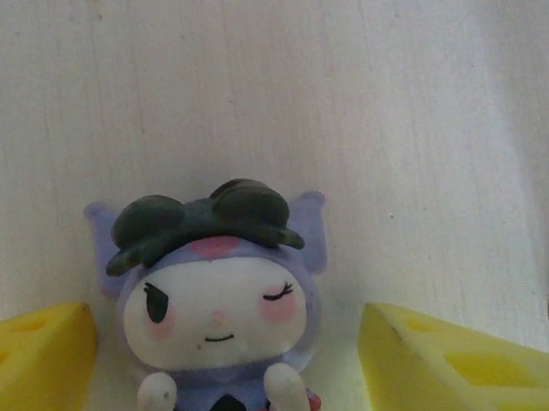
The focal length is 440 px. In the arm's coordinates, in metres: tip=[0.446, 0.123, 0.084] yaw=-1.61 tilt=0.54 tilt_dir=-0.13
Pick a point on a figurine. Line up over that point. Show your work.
Figurine: pixel (213, 309)
Going straight down, the gripper lands at: (226, 325)
Gap right in the picture ≈ -0.003 m
Gap up in the picture ≈ 0.009 m
Picture right, in the arm's axes = (cos(yaw), sin(yaw)) = (cos(-1.61), sin(-1.61)) = (-0.039, -0.999)
Picture up, in the arm's axes = (-sin(yaw), cos(yaw)) = (0.999, -0.039)
Move = gap right * picture right + gap up * picture up = -0.003 * (-0.039, -0.999) + 0.009 * (0.999, -0.039) = (0.009, 0.003) m
Target = tip + move = (0.446, 0.123) + (0.009, 0.003) = (0.455, 0.126) m
Distance to move = sqrt(0.009^2 + 0.003^2) = 0.009 m
Lined up already (within 0.02 m)? 0.009 < 0.02, so yes
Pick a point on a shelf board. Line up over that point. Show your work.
Shelf board: pixel (200, 37)
Going straight down, the gripper lands at: (226, 325)
Gap right in the picture ≈ -0.007 m
Gap up in the picture ≈ 0.065 m
Picture right, in the arm's axes = (cos(yaw), sin(yaw)) = (cos(-1.61), sin(-1.61)) = (-0.039, -0.999)
Picture up, in the arm's axes = (-sin(yaw), cos(yaw)) = (0.999, -0.039)
Move = gap right * picture right + gap up * picture up = -0.007 * (-0.039, -0.999) + 0.065 * (0.999, -0.039) = (0.065, 0.004) m
Target = tip + move = (0.446, 0.123) + (0.065, 0.004) = (0.511, 0.127) m
Distance to move = sqrt(0.065^2 + 0.004^2) = 0.065 m
Lined up already (within 0.02 m)? 0.065 >= 0.02, so no
